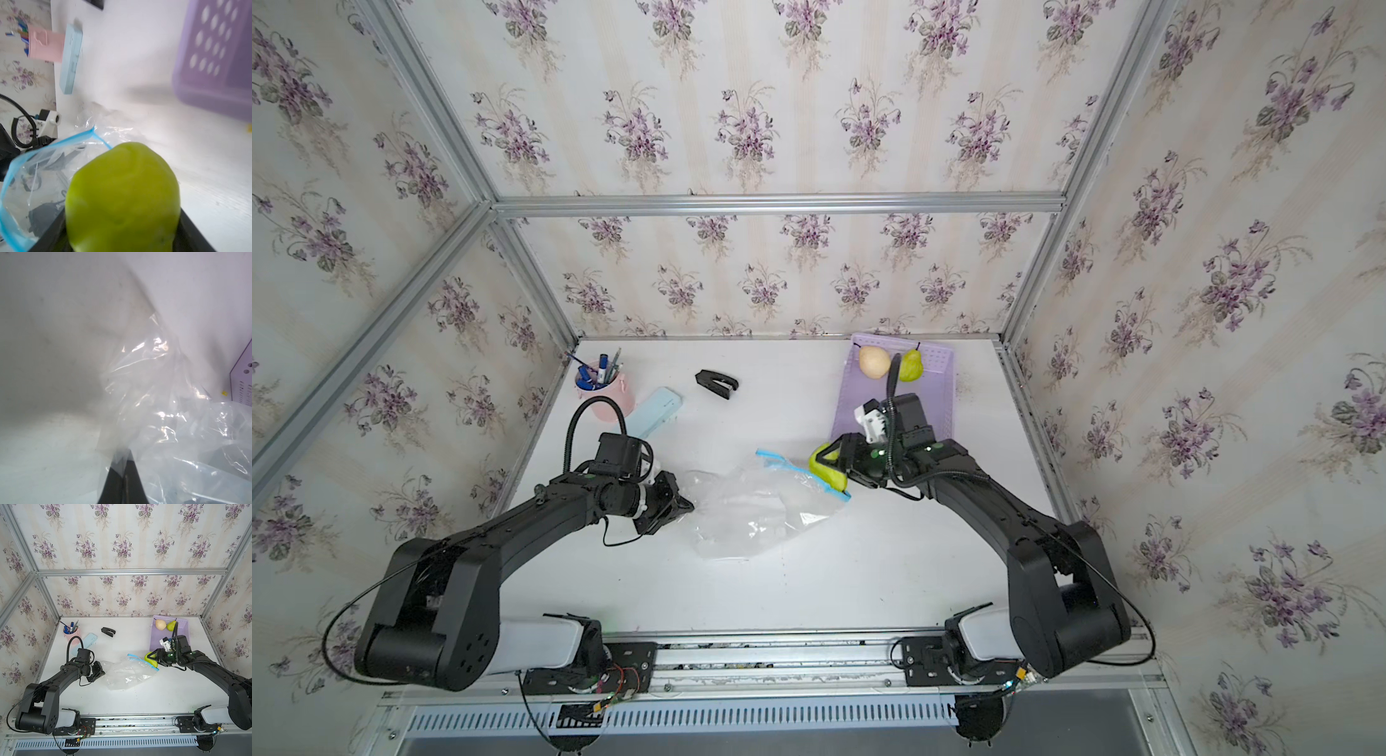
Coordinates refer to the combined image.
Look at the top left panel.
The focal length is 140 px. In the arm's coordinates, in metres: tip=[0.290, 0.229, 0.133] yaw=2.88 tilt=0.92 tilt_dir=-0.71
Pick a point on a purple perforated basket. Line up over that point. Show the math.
Purple perforated basket: at (246, 66)
Going straight down, the gripper lands at: (200, 161)
Offset right in the picture ≈ 0.037 m
Offset up in the picture ≈ 0.098 m
Picture right, in the arm's axes = (cos(yaw), sin(yaw)) = (cos(2.88), sin(2.88)) = (-0.966, 0.259)
Picture up, in the arm's axes = (-sin(yaw), cos(yaw)) = (-0.259, -0.966)
Move = offset right * picture right + offset up * picture up = 0.037 * (-0.966, 0.259) + 0.098 * (-0.259, -0.966) = (-0.061, -0.085) m
Goal = tip + move = (0.290, 0.229) + (-0.061, -0.085) = (0.229, 0.144) m
Distance to move = sqrt((-0.061)^2 + (-0.085)^2) = 0.105 m
Lined up before the move (within 0.02 m)? 0.105 >= 0.02, so no
